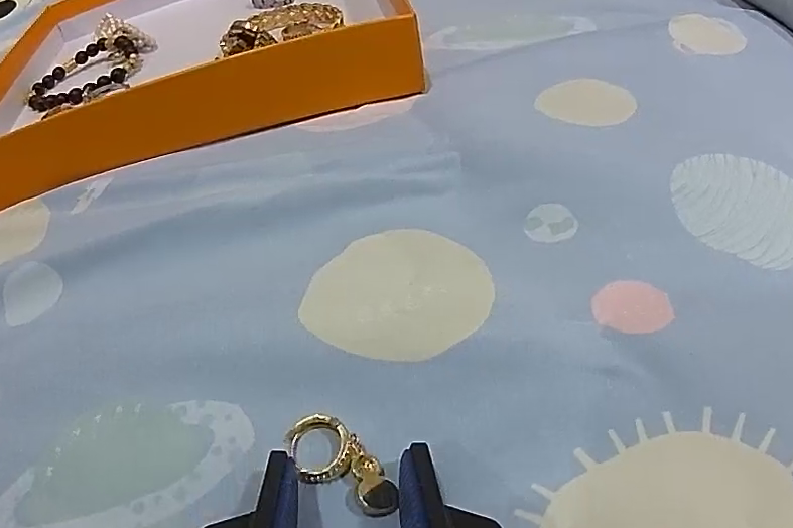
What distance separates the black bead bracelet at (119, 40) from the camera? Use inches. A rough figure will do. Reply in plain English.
Relative to the camera, the black bead bracelet at (119, 40) sits at a depth of 12 inches.
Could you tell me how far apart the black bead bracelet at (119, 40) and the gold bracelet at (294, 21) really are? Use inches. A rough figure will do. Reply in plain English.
The black bead bracelet at (119, 40) and the gold bracelet at (294, 21) are 4 inches apart.
